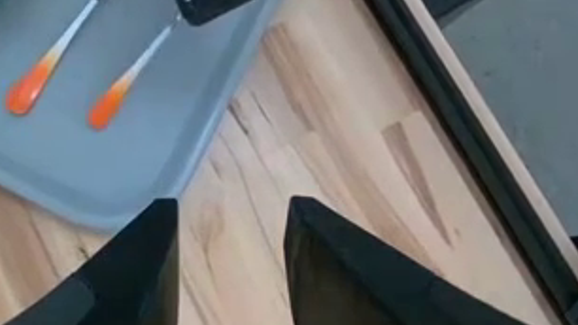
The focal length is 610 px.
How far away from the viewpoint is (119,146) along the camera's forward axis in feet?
1.512

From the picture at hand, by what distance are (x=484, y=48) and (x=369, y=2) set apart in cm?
113.2

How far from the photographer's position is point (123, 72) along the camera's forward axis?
472mm

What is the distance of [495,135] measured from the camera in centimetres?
53.4

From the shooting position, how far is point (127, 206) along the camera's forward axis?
44.4 cm

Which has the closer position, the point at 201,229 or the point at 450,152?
the point at 201,229

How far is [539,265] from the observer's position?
52.4 cm

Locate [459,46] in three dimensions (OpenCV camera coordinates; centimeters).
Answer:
(40.2, -28.4, 156.3)

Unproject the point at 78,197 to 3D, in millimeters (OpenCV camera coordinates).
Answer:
(-156, 26, 438)

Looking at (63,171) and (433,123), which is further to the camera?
(433,123)

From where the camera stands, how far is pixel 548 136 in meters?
1.578

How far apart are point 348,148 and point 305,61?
0.260 feet

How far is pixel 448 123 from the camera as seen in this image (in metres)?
0.530

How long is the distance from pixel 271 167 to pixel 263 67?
0.083 meters

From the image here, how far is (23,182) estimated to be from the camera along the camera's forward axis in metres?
0.419

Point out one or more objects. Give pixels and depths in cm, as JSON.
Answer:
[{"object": "spoon", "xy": [133, 82], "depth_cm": 47.2}, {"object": "fork", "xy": [76, 25], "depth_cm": 46.4}]

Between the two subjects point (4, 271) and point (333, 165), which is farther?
point (333, 165)

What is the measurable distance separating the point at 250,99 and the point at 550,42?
1.340m
